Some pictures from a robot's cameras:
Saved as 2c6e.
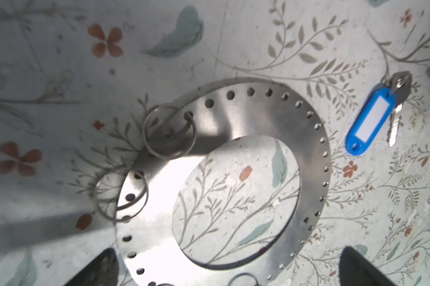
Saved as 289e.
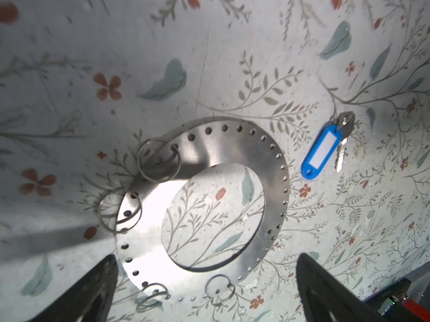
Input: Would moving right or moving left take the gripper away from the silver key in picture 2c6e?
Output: Left
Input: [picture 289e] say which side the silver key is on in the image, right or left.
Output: Right
